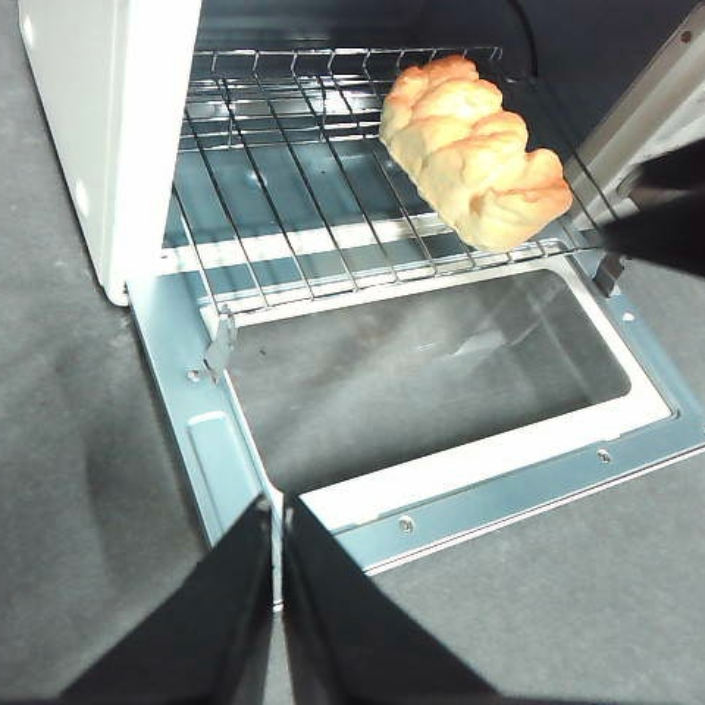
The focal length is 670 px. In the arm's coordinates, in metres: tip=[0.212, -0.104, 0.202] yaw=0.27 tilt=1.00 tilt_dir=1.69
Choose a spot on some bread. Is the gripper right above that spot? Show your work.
Bread: at (448, 131)
Where the gripper would land: (178, 674)
Error right in the image ≈ 0.110 m
Error up in the image ≈ 0.247 m
Image right, in the arm's axes = (cos(yaw), sin(yaw)) = (cos(0.27), sin(0.27)) = (0.964, 0.267)
Image up, in the arm's axes = (-sin(yaw), cos(yaw)) = (-0.267, 0.964)
Move = error right * image right + error up * image up = 0.110 * (0.964, 0.267) + 0.247 * (-0.267, 0.964) = (0.040, 0.267) m
Target = tip + move = (0.212, -0.104) + (0.040, 0.267) = (0.252, 0.163) m
Length of the move = sqrt(0.040^2 + 0.267^2) = 0.270 m
Lined up (within 0.02 m)? 0.270 >= 0.02, so no
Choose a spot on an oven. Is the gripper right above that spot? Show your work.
Oven: at (441, 389)
Where the gripper would land: (178, 674)
Error right in the image ≈ 0.140 m
Error up in the image ≈ 0.157 m
Image right, in the arm's axes = (cos(yaw), sin(yaw)) = (cos(0.27), sin(0.27)) = (0.964, 0.267)
Image up, in the arm's axes = (-sin(yaw), cos(yaw)) = (-0.267, 0.964)
Move = error right * image right + error up * image up = 0.140 * (0.964, 0.267) + 0.157 * (-0.267, 0.964) = (0.093, 0.189) m
Target = tip + move = (0.212, -0.104) + (0.093, 0.189) = (0.305, 0.085) m
Length of the move = sqrt(0.093^2 + 0.189^2) = 0.211 m
Lined up (within 0.02 m)? 0.211 >= 0.02, so no
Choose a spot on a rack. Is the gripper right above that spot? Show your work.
Rack: at (294, 209)
Where the gripper would land: (178, 674)
Error right in the image ≈ 0.047 m
Error up in the image ≈ 0.263 m
Image right, in the arm's axes = (cos(yaw), sin(yaw)) = (cos(0.27), sin(0.27)) = (0.964, 0.267)
Image up, in the arm's axes = (-sin(yaw), cos(yaw)) = (-0.267, 0.964)
Move = error right * image right + error up * image up = 0.047 * (0.964, 0.267) + 0.263 * (-0.267, 0.964) = (-0.025, 0.266) m
Target = tip + move = (0.212, -0.104) + (-0.025, 0.266) = (0.187, 0.162) m
Length of the move = sqrt((-0.025)^2 + 0.266^2) = 0.267 m
Lined up (within 0.02 m)? 0.267 >= 0.02, so no
